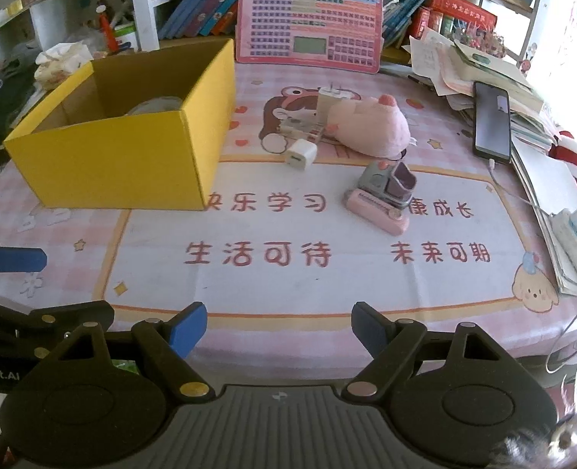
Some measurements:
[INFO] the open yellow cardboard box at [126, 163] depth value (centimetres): 22.7
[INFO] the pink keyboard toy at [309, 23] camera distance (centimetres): 48.9
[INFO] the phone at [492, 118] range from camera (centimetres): 37.7
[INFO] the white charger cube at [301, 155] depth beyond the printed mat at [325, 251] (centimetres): 4.4
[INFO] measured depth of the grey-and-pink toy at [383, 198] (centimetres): 29.1
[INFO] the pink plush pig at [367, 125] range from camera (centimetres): 30.9
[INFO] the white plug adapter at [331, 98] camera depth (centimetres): 35.6
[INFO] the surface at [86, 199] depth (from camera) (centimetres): 26.5
